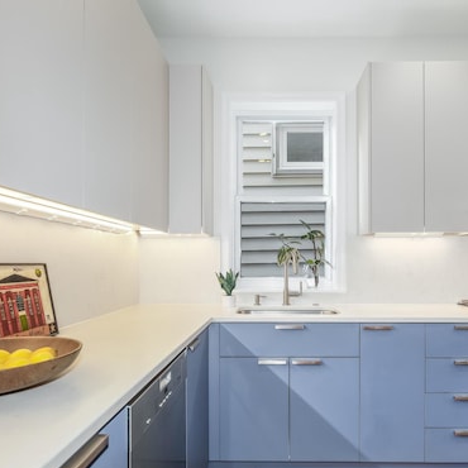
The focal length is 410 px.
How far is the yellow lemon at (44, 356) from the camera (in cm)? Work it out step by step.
Endpoints: (30, 359), (55, 354)
Real span ~ 6.7 cm
Span in pixels = sqrt((55 - 30)**2 + (359 - 354)**2) = 25 px
Distance = focal length * real span / span in pixels = 410 * 6.7 / 25 = 109.9 cm
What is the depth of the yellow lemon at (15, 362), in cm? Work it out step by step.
Endpoints: (5, 362), (30, 362)
Real span ~ 6.3 cm
Span in pixels = 30 - 5 = 25 px
Distance = focal length * real span / span in pixels = 410 * 6.3 / 25 = 103.3 cm
